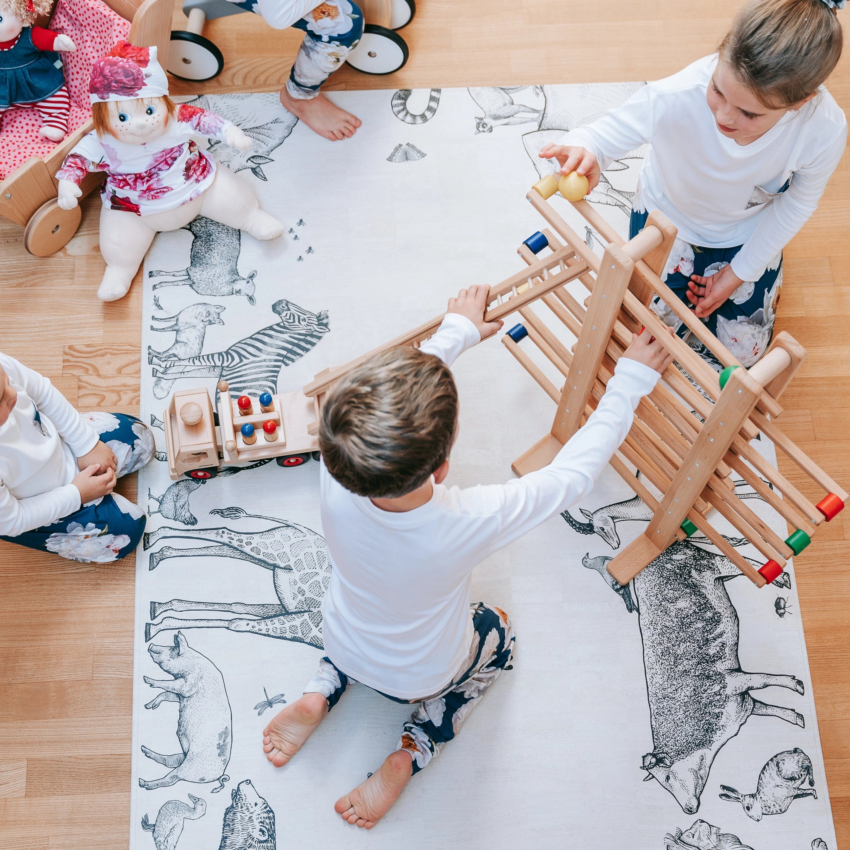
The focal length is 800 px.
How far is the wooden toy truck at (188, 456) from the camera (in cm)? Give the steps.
Opposite edges: (165, 437), (315, 407)
Real size: about 27.2 cm
Apparent size = sqrt((315 - 165)^2 + (437 - 407)^2) = 153 px
Distance = focal length * real size / apparent size = 800 * 27.2 / 153 = 142.2 cm
